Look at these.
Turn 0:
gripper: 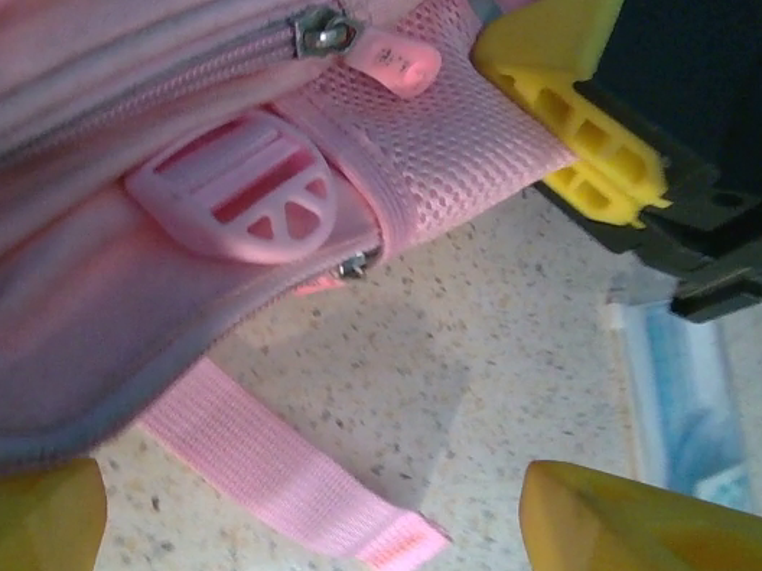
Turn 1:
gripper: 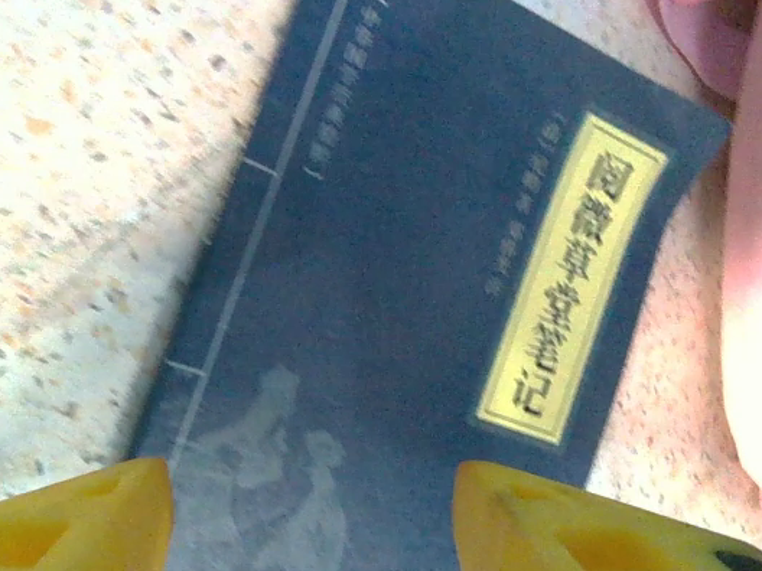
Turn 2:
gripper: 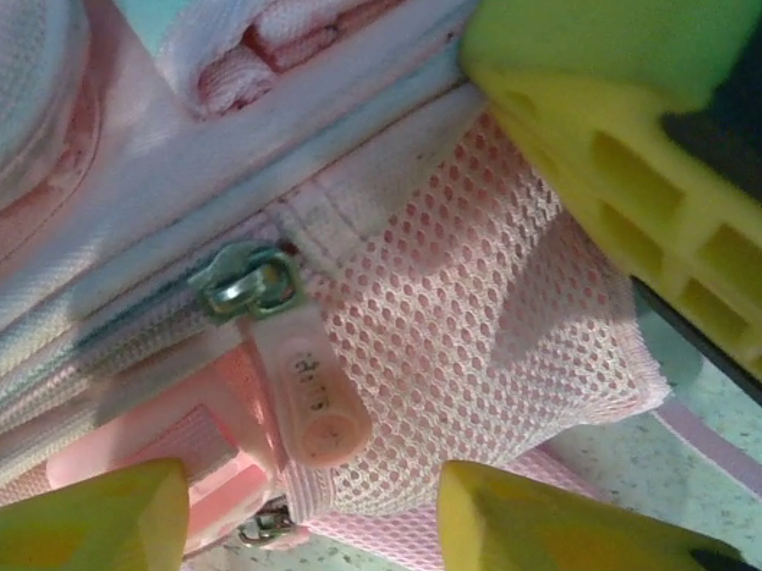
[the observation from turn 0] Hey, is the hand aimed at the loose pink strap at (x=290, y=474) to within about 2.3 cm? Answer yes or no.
no
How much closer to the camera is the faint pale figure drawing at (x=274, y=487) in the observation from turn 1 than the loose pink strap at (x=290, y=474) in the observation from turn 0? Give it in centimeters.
2.4 cm
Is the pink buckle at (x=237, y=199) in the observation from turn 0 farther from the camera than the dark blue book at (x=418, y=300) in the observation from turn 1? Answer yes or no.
no
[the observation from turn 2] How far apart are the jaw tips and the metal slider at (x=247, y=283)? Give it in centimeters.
3.7 cm
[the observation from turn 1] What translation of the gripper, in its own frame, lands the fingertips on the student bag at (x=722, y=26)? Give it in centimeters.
right 14.3 cm; up 6.5 cm; forward 15.0 cm
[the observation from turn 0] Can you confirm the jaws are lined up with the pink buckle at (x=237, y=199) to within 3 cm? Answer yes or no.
no
